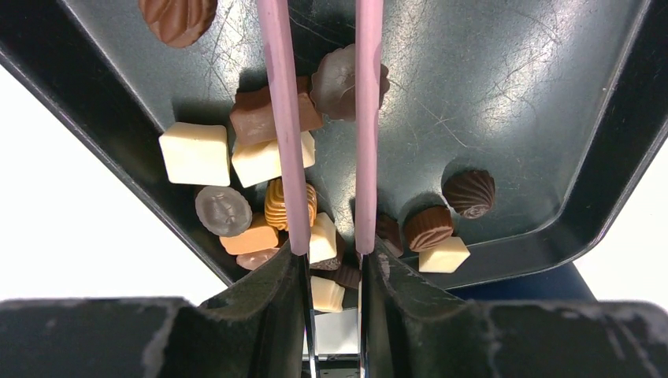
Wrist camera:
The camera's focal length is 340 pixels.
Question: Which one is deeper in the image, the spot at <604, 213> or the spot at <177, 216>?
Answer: the spot at <604, 213>

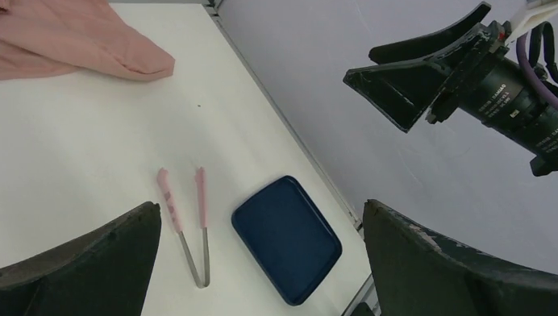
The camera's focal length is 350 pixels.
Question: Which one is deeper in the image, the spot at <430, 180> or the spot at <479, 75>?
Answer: the spot at <430, 180>

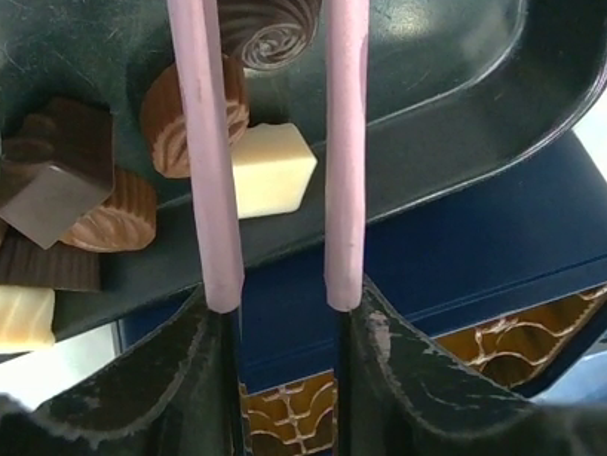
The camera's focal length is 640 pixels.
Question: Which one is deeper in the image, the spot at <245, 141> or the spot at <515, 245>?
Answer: the spot at <515, 245>

